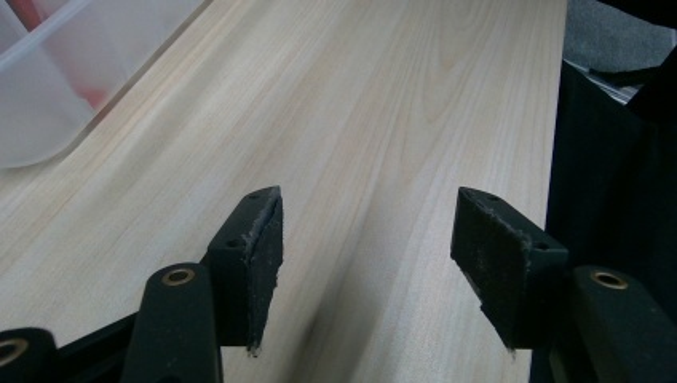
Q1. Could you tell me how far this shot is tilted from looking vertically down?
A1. Approx. 27°.

